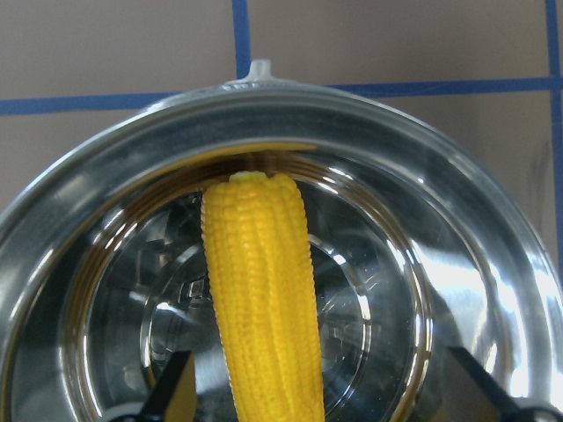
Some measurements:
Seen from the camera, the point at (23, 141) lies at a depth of 9.8 in.
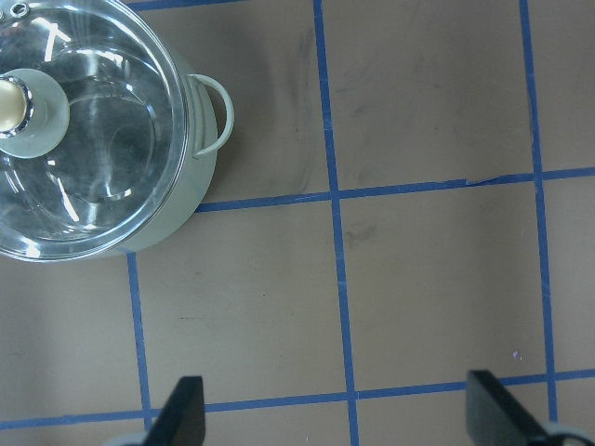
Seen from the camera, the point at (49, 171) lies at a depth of 16.3 in.
